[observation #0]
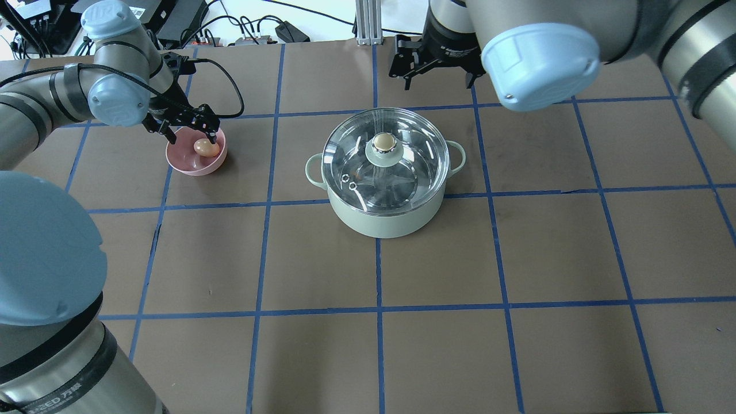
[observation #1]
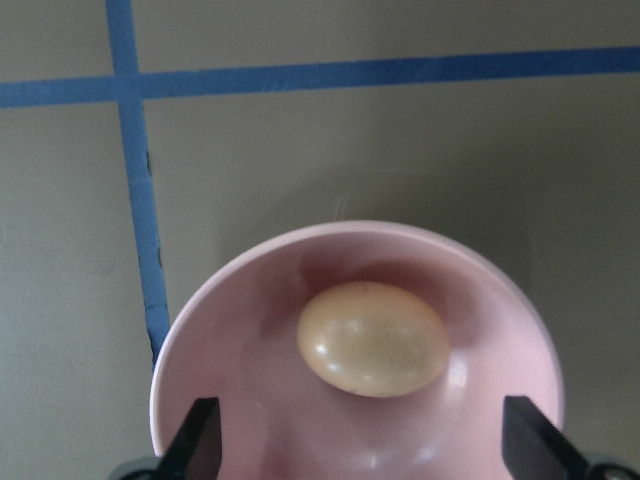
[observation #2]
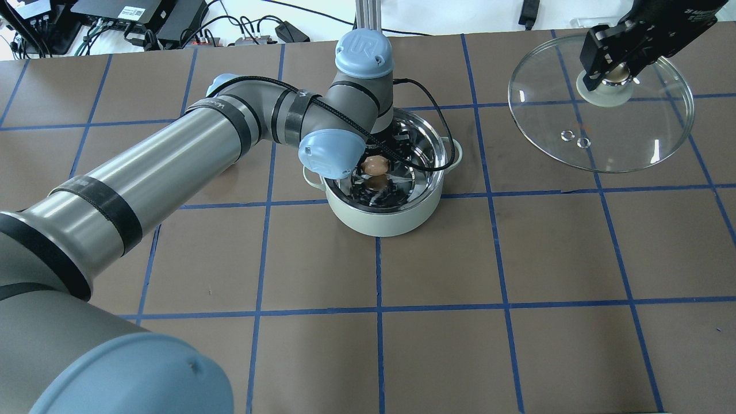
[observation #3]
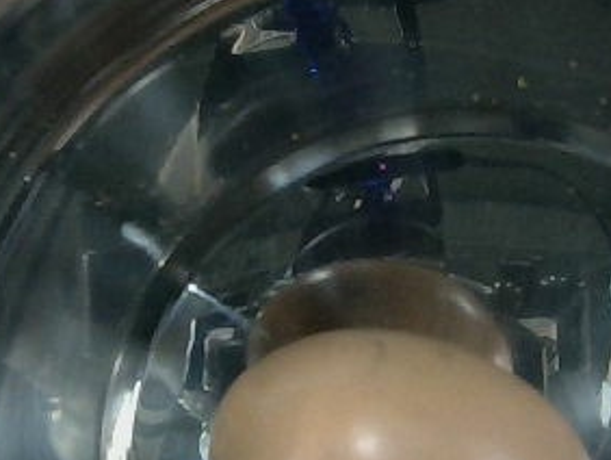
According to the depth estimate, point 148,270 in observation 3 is 7.1 inches from the camera.
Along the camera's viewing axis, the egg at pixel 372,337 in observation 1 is 6.6 inches out.
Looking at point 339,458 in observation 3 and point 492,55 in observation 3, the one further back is point 492,55 in observation 3.
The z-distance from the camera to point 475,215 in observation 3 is 7.3 inches.
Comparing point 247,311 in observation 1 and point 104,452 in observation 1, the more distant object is point 104,452 in observation 1.
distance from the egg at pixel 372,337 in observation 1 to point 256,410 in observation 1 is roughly 2.5 inches
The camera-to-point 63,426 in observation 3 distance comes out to 7.1 inches.
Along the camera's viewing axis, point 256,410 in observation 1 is 7.6 inches out.
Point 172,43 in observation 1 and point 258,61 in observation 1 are 1.3 inches apart.
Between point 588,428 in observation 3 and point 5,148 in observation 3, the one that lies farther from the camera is point 588,428 in observation 3.
